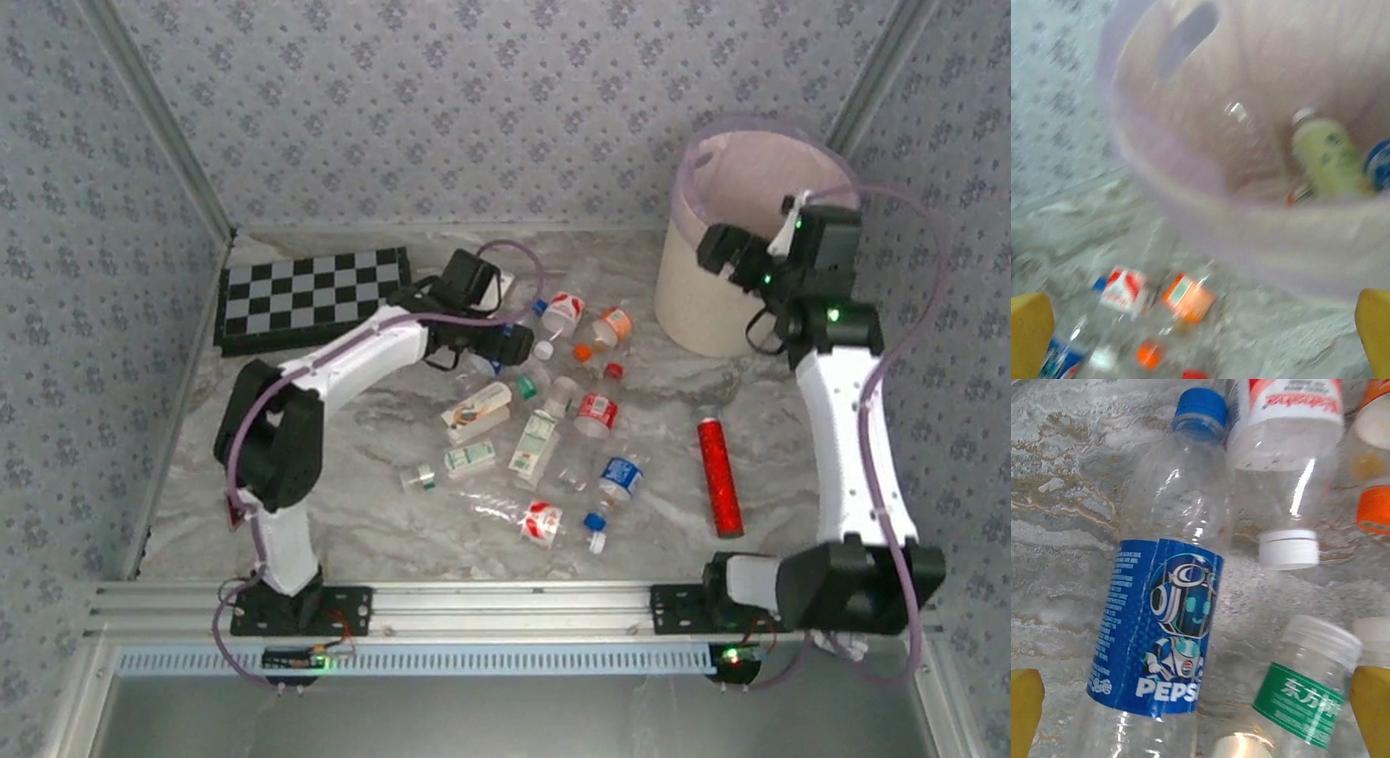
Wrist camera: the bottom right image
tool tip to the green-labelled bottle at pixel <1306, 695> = 8.4 cm
